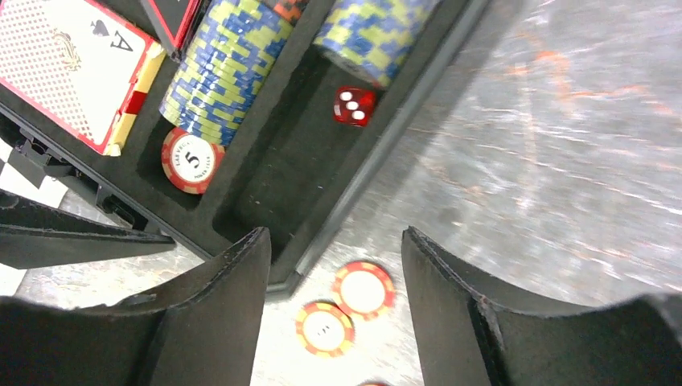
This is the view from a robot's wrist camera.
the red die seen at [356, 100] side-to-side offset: right: 0.4 inches
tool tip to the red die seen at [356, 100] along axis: 2.3 inches
